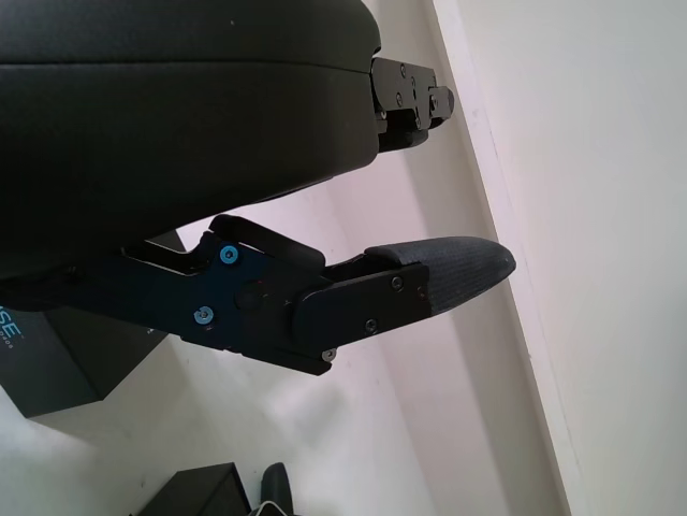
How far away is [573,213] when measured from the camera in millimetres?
429

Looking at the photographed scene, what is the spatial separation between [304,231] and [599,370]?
0.361 meters

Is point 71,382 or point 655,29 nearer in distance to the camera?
point 71,382

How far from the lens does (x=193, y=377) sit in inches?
9.89

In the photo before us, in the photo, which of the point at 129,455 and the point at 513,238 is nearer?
the point at 129,455

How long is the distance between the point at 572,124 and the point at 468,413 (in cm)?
34.7

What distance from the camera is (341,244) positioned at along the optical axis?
18.60 inches

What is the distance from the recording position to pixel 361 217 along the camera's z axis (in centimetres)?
47.0

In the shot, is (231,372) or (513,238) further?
(513,238)

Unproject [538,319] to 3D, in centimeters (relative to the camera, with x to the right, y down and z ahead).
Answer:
(20.4, 6.9, 43.6)

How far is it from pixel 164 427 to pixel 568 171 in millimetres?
416

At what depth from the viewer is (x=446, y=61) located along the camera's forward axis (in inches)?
15.69

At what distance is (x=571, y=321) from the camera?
457 mm

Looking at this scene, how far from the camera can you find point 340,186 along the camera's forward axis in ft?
1.524

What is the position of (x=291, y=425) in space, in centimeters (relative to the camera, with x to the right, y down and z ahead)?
(-4.0, 13.5, 33.1)

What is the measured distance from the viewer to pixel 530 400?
492mm

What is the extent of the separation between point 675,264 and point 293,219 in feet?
1.273

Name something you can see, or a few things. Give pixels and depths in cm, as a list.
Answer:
- lid (48, 360): 13.8 cm
